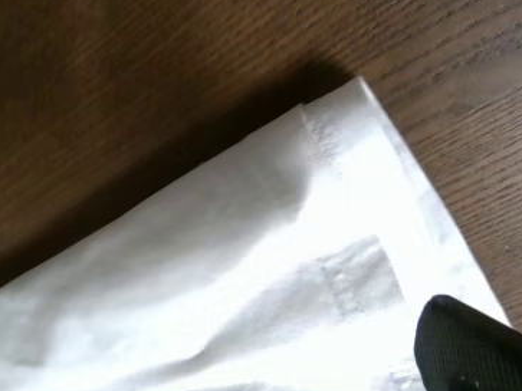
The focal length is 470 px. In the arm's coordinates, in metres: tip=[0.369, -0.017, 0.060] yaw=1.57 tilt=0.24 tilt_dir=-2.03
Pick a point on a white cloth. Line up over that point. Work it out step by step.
White cloth: at (240, 298)
Spot straight below the gripper: (236, 208)
Error right in the image ≈ 0.002 m
Error up in the image ≈ -0.034 m
Image right, in the arm's axes = (cos(yaw), sin(yaw)) = (cos(1.57), sin(1.57)) = (0.001, 1.000)
Image up, in the arm's axes = (-sin(yaw), cos(yaw)) = (-1.000, 0.001)
Move = error right * image right + error up * image up = 0.002 * (0.001, 1.000) + (-0.034) * (-1.000, 0.001) = (0.034, 0.002) m
Target = tip + move = (0.369, -0.017) + (0.034, 0.002) = (0.403, -0.015) m
Length of the move = sqrt(0.034^2 + 0.002^2) = 0.034 m
Lined up to begin with (within 0.02 m)? 0.034 >= 0.02, so no
